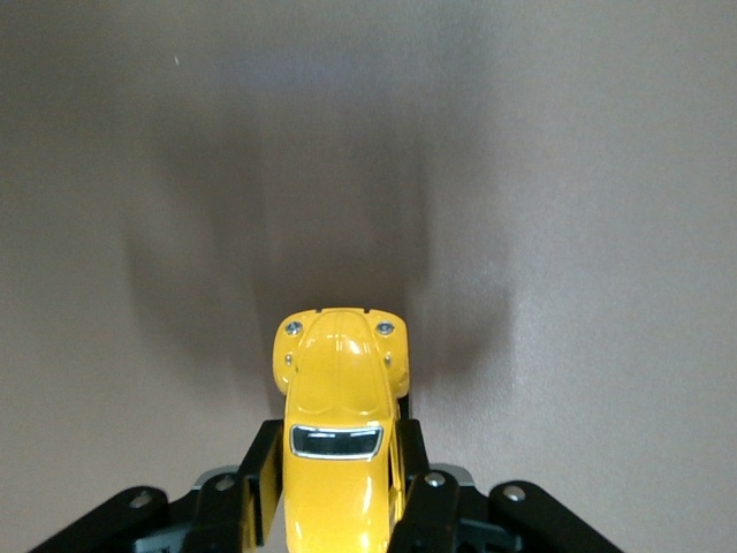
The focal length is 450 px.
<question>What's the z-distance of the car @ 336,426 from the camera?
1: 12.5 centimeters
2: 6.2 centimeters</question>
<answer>1</answer>
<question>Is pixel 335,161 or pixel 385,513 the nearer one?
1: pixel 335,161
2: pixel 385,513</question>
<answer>2</answer>
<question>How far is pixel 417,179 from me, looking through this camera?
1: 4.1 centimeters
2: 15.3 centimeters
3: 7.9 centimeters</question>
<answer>2</answer>
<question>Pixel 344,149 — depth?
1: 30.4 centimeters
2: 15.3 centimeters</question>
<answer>2</answer>
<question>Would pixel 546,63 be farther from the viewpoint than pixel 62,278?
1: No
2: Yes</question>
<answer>1</answer>
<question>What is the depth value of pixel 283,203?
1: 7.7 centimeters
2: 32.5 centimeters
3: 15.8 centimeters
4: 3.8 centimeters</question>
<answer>3</answer>
